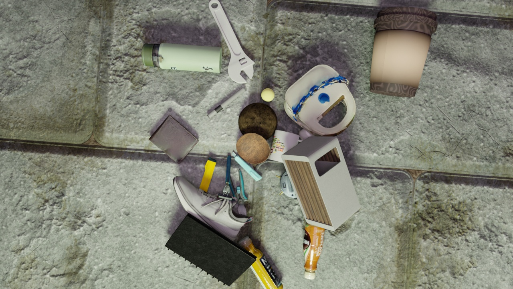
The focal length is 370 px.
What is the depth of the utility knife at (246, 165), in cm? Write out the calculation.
Edge pixels: (232, 152), (259, 180)
True size parallel to the image plane ≈ 12.0 cm
Apparent size = √((259 - 232)² + (180 - 152)²) = 39 px
Depth = focal length × true size / apparent size = 370 × 12.0 / 39 = 113.8 cm
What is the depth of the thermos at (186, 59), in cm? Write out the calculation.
Edge pixels: (141, 54), (221, 60)
True size parallel to the image plane ≈ 23.7 cm
Apparent size = √((221 - 141)² + (60 - 54)²) = 80 px
Depth = focal length × true size / apparent size = 370 × 23.7 / 80 = 109.6 cm
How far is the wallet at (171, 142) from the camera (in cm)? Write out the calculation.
Edge pixels: (158, 126), (189, 152)
True size parallel to the image plane ≈ 12.1 cm
Apparent size = √((189 - 158)² + (152 - 126)²) = 40 px
Depth = focal length × true size / apparent size = 370 × 12.1 / 40 = 111.9 cm
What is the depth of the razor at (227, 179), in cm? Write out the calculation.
Edge pixels: (228, 153), (229, 199)
True size parallel to the image plane ≈ 13.3 cm
Apparent size = √((229 - 228)² + (199 - 153)²) = 46 px
Depth = focal length × true size / apparent size = 370 × 13.3 / 46 = 107.0 cm
